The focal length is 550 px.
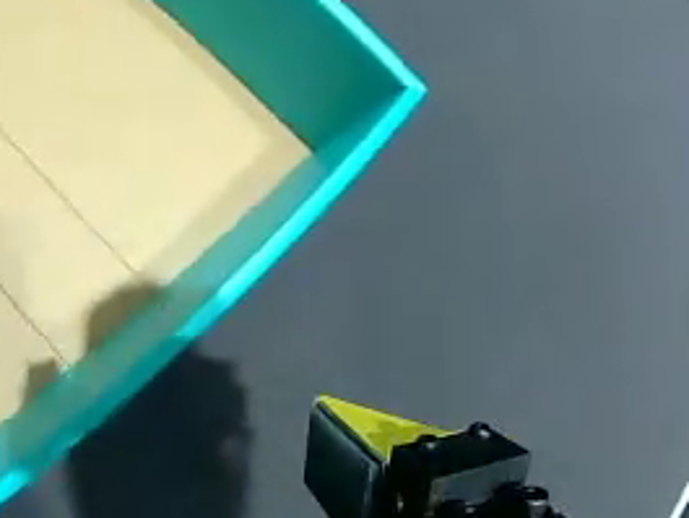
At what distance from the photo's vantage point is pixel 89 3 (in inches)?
12.71

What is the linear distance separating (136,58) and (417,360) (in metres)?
0.293

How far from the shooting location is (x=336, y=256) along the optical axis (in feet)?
1.261

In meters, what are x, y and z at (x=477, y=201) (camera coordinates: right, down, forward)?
(0.109, -0.042, 0.436)

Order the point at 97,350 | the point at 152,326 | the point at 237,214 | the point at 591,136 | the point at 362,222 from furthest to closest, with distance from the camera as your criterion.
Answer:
the point at 591,136, the point at 362,222, the point at 237,214, the point at 97,350, the point at 152,326

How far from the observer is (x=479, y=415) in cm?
42.5

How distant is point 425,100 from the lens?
425mm

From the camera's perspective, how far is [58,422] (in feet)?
0.640

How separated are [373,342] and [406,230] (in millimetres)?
84

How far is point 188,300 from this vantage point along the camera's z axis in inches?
9.27

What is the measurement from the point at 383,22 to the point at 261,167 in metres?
0.168

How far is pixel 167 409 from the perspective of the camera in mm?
332

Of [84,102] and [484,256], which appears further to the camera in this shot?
[484,256]

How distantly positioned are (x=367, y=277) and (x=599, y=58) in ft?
1.222

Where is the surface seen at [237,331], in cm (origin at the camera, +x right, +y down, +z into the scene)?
(-6.8, 4.8, 35.4)

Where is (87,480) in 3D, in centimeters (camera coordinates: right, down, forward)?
(-15.4, 14.8, 30.9)

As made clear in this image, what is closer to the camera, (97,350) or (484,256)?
(97,350)

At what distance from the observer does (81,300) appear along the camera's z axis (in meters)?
0.311

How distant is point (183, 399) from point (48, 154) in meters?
0.182

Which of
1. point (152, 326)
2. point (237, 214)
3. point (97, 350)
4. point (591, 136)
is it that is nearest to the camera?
point (152, 326)

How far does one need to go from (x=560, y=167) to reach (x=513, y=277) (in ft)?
0.381

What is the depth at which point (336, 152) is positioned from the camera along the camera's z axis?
0.280m

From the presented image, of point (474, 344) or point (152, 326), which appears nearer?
point (152, 326)
